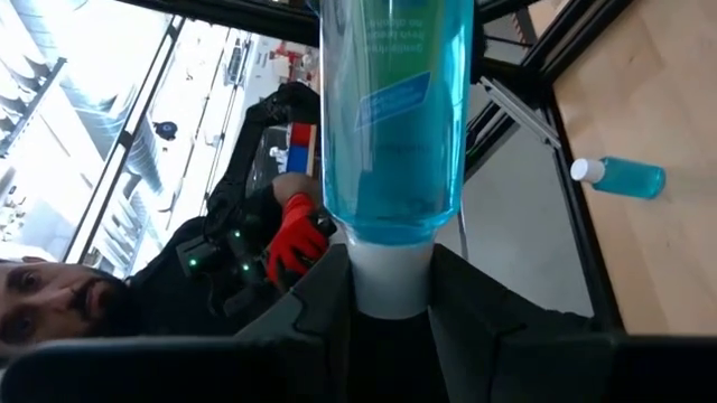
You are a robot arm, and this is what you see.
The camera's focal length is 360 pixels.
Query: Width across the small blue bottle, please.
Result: Approximately 0.036 m
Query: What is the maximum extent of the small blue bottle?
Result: Approximately 0.098 m
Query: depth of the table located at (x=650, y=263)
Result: Approximately 0.370 m
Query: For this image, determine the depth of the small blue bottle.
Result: Approximately 0.360 m
